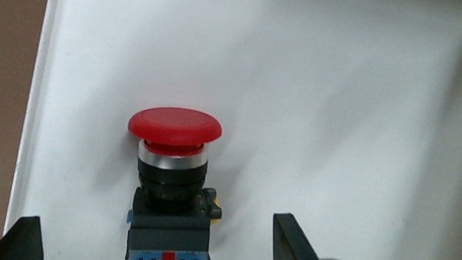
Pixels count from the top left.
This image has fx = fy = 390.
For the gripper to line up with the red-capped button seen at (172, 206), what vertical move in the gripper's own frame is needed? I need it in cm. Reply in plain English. In the wrist view, the vertical jog that puts the tool tip in line with the red-capped button seen at (172, 206) is 1 cm up.
